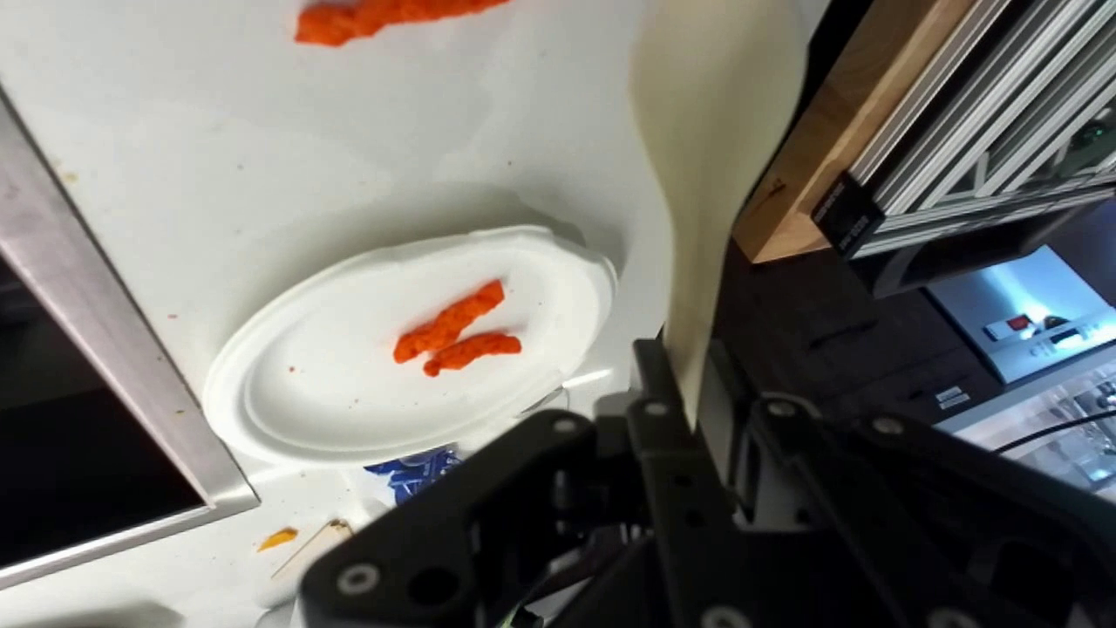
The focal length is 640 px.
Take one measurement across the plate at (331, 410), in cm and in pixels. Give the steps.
Real size ≈ 14.2 cm
Opposite edges: (203, 403), (617, 292)
Apparent size = √((617 − 203)² + (403 − 292)²) = 429 px
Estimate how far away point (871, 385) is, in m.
1.583
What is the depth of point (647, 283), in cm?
27.8
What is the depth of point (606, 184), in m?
0.211
